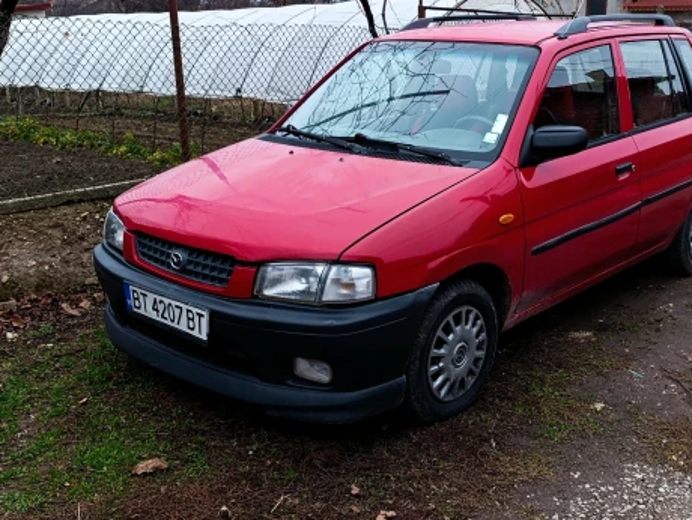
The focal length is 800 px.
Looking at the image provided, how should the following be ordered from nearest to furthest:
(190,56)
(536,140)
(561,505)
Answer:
(561,505) → (536,140) → (190,56)

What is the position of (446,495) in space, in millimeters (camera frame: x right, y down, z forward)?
(385, 893, 3103)

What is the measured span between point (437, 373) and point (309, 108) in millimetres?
1777

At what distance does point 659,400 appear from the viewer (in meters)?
3.81

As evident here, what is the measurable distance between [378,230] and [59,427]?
1.67m

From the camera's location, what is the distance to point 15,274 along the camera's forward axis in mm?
5042

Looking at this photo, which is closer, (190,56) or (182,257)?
(182,257)

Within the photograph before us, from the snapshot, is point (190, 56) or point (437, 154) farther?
point (190, 56)

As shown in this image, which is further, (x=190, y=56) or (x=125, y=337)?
(x=190, y=56)

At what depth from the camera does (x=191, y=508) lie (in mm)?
3044

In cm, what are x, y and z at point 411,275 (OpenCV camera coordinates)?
(26, 6, 315)

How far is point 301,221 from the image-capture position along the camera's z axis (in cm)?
318

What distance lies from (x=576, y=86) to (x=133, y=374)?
2.68m

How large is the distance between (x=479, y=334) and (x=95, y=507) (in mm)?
1675

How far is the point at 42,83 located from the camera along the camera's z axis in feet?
56.6

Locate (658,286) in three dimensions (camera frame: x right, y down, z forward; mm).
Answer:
(2150, 185, 5383)

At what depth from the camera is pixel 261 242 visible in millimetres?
3127

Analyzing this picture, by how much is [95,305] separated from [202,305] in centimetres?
200

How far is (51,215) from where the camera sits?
5.36 metres

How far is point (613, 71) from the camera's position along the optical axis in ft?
14.5

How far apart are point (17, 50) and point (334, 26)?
5.91 meters

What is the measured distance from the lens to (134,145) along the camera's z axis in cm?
890

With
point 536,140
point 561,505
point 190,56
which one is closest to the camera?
point 561,505
